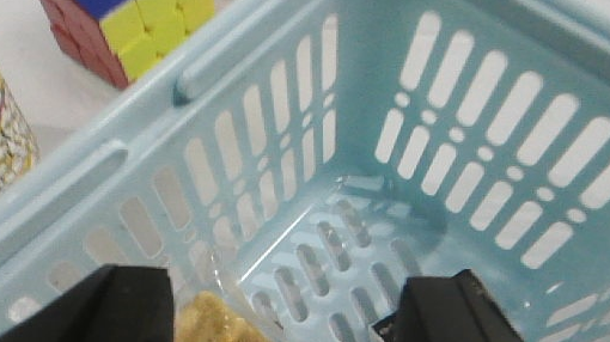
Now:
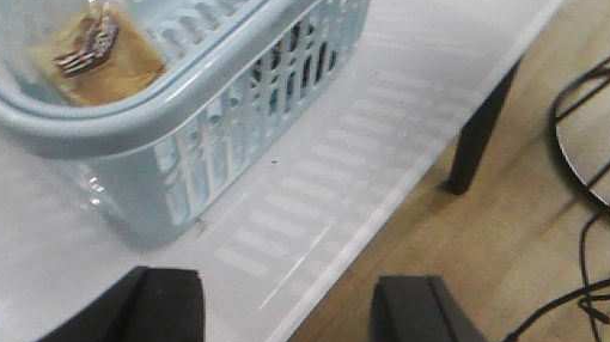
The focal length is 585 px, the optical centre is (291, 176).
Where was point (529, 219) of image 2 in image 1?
out of view
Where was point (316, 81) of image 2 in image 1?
out of view
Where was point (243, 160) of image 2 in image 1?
out of view
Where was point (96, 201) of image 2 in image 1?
out of view
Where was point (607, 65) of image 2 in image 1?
out of view
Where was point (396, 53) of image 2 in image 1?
hidden
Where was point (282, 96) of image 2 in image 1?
out of view
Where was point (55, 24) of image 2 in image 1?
hidden
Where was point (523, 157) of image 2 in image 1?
hidden
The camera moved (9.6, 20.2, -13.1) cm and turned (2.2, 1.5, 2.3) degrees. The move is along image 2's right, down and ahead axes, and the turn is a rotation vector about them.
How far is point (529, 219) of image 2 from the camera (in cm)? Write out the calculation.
Match in image 1: out of view, so can't triangulate
Depth by eye ~ 131.8 cm
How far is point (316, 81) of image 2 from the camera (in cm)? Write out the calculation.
Match in image 1: out of view, so can't triangulate
Depth by eye ~ 46.3 cm
